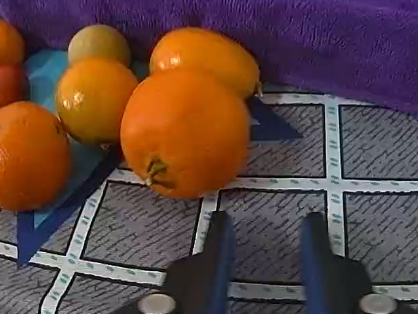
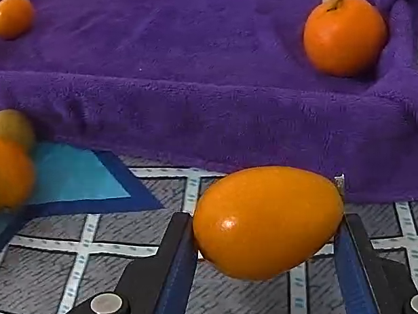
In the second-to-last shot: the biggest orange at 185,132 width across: 40 mm
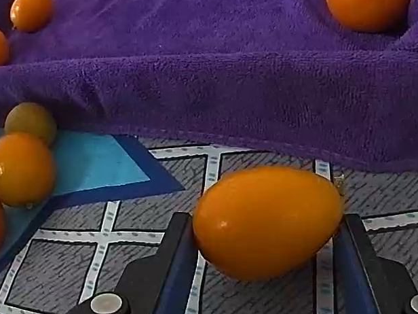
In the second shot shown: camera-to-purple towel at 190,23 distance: 266 mm
